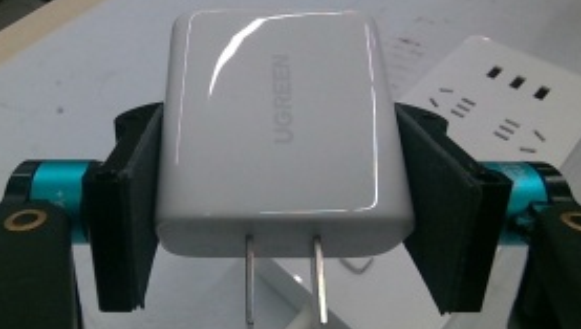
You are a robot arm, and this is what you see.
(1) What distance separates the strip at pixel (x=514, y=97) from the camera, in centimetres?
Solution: 27.9 cm.
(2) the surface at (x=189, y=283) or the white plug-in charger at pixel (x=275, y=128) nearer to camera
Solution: The white plug-in charger at pixel (x=275, y=128).
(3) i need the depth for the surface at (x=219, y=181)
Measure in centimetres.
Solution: 8.8 cm.
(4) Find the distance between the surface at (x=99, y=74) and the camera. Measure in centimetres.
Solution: 33.6 cm.
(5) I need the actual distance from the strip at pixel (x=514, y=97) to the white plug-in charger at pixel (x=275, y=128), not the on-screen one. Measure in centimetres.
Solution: 22.9 cm.
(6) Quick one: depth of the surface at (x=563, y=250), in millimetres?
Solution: 68 mm.
